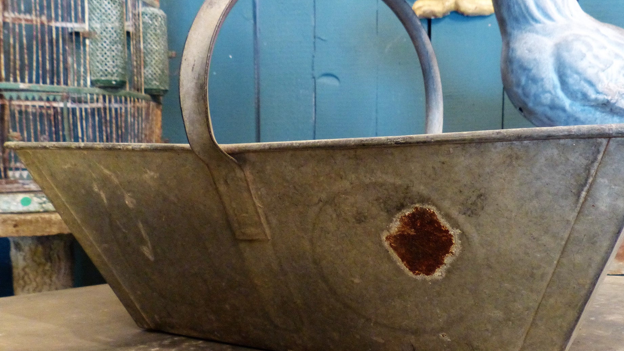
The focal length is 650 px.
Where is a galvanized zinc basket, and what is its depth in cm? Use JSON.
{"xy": [359, 226], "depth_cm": 46.4}
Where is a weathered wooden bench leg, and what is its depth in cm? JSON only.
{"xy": [41, 263], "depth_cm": 95.9}
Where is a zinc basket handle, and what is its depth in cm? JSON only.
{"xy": [203, 58], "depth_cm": 44.3}
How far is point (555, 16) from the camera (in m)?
0.778
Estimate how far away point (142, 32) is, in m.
0.942
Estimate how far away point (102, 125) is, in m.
0.903
